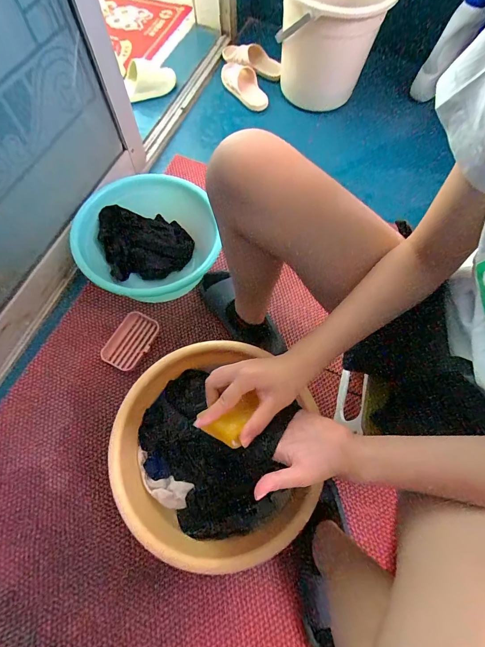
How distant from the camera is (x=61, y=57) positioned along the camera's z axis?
1.906 ft

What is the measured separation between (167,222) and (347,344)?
24.02 inches

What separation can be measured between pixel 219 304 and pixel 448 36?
1014mm

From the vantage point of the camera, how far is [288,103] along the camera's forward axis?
1.05m

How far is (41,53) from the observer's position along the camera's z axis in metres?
0.55

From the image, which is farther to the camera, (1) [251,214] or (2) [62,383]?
(2) [62,383]

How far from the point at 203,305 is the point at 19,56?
21.52 inches

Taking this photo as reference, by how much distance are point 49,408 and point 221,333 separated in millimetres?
427

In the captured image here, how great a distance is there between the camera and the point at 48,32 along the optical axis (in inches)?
21.58

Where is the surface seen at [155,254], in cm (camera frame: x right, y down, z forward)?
(-21.9, -17.1, 80.8)

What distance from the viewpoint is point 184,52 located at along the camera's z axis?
1089 mm

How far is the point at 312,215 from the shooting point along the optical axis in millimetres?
473

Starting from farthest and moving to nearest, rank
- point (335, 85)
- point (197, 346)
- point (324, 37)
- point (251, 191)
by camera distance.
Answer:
point (335, 85)
point (324, 37)
point (197, 346)
point (251, 191)

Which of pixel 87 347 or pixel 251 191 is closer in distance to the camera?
pixel 251 191

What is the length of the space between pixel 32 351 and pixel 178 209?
0.47 meters

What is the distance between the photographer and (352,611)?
33.0cm

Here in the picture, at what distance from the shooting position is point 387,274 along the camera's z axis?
388 mm

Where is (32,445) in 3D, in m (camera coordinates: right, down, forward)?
(-0.460, 0.268, 0.705)

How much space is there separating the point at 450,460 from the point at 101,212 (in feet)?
2.61

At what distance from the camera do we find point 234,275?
0.54 meters

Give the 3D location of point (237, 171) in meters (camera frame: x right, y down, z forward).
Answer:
(-0.007, -0.195, 0.414)

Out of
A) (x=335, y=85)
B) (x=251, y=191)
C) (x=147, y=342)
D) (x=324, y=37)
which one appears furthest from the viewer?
(x=335, y=85)

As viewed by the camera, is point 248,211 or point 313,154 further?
point 313,154
